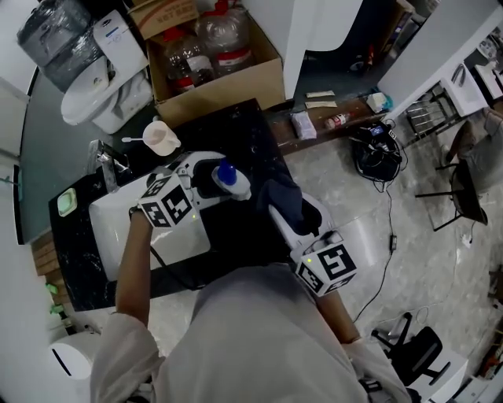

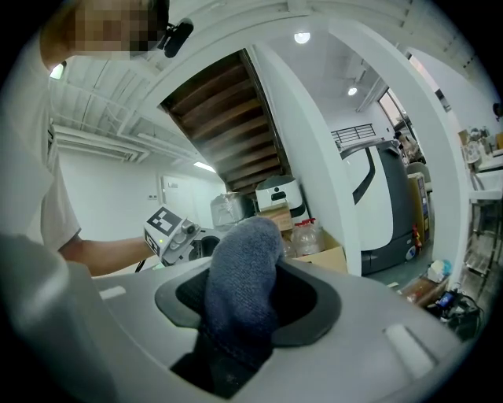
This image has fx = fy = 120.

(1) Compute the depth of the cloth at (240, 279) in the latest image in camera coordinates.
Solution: ~6.7cm
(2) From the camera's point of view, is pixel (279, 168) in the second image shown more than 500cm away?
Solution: No
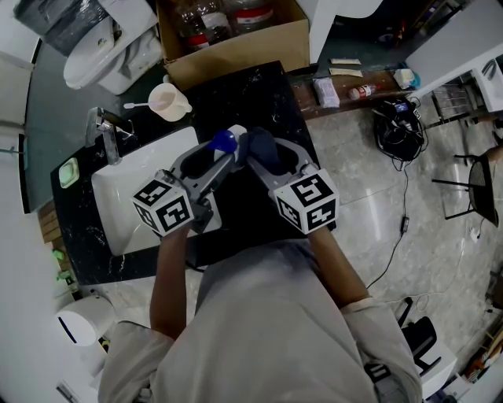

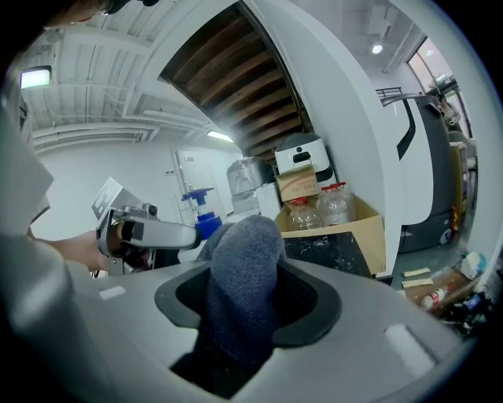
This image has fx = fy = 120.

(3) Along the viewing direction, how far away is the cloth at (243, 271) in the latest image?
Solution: ~7.0cm
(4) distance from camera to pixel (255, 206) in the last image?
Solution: ~145.1cm
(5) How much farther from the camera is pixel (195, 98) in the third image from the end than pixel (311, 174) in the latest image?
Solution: 37.0cm
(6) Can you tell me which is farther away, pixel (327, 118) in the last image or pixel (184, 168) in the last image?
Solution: Pixel (184, 168) in the last image
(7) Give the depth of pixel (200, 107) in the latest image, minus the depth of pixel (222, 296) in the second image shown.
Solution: 133.7cm
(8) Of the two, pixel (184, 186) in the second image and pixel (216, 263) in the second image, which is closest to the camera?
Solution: Pixel (216, 263) in the second image
